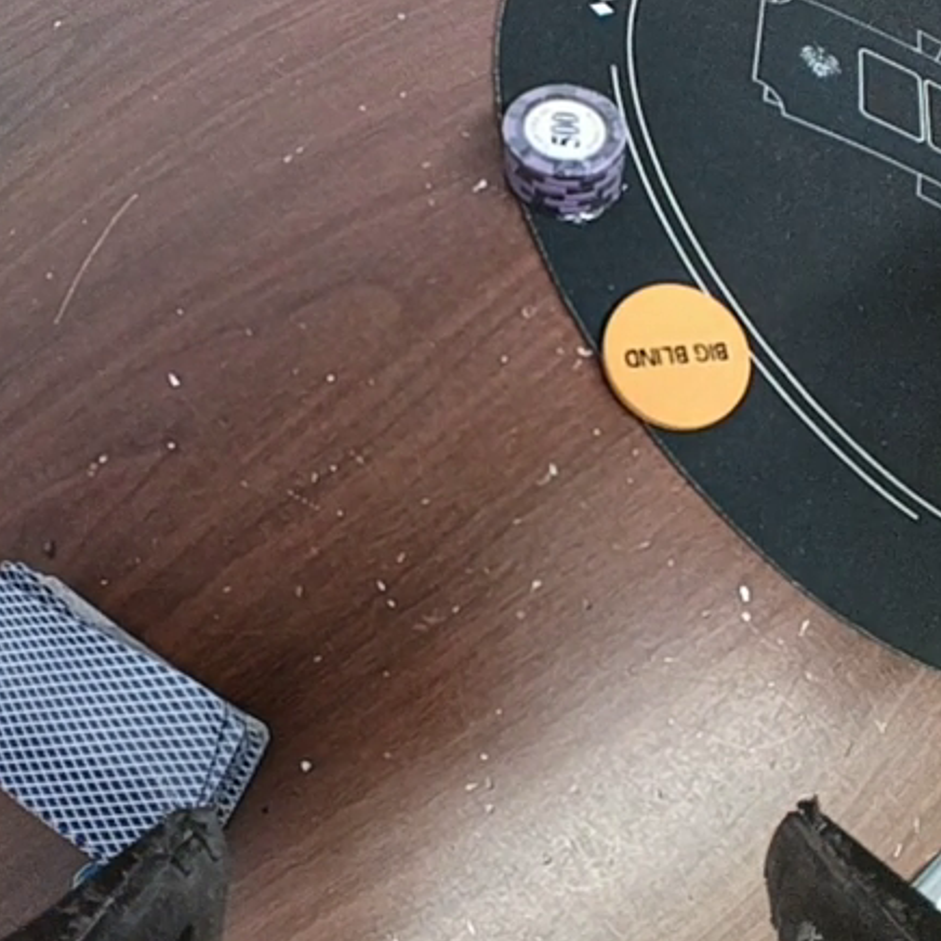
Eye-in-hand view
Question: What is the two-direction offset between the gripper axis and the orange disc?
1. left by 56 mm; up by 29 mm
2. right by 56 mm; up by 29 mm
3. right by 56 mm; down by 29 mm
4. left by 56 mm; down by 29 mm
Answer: 2

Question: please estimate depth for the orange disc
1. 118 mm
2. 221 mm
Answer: 2

